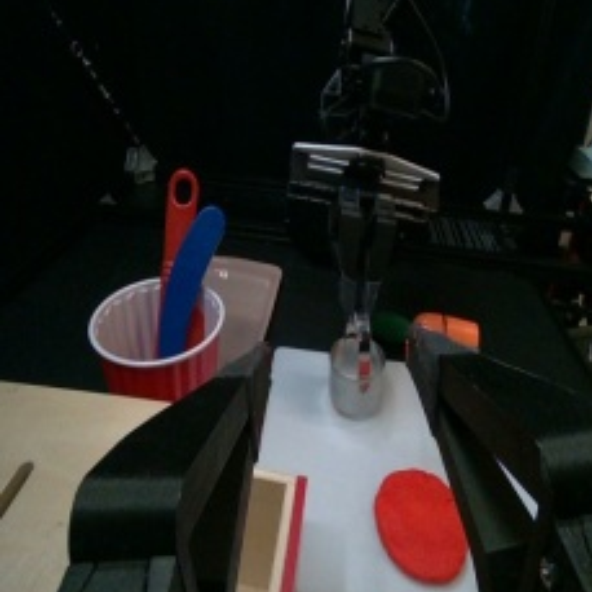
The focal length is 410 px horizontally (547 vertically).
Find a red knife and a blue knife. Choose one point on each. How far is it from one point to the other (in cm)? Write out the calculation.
Red knife: pixel (174, 218), depth ≈ 33.9 cm
Blue knife: pixel (192, 264), depth ≈ 33.3 cm
Offset in the image plane ≈ 3.4 cm
Depth offset = 33.9 - 33.3 = 0.6 cm
Straight-line distance = √(offset in the image plane² + depth offset²) = √(3.4² + 0.6²) = 3.5 cm
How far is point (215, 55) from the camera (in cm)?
78.2
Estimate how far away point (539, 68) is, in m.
0.831
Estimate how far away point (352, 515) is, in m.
0.338
